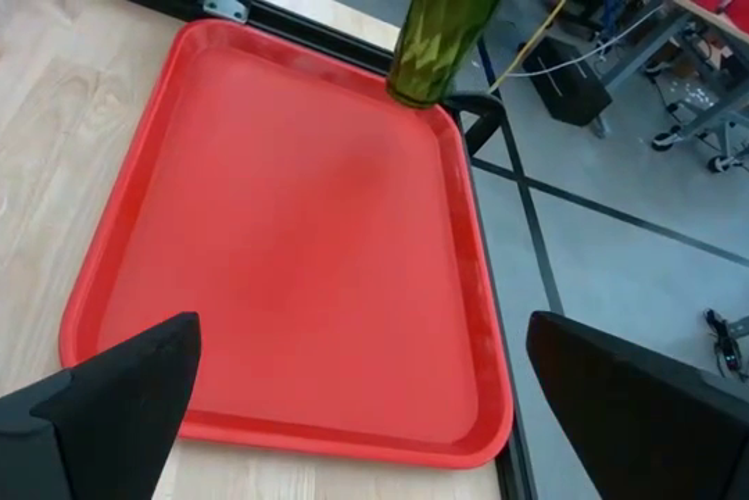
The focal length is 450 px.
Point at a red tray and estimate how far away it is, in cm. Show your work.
Location: (287, 227)
Edge pixels: (113, 191), (499, 342)
Size in the image = √((499 - 113)² + (342 - 191)²) = 414 px
Physical size ≈ 34.6 cm
Distance = focal length · physical size / size in the image = 450 · 34.6 / 414 = 37.6 cm
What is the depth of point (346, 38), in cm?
58.4
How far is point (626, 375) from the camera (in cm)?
7.6
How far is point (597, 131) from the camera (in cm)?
269.5
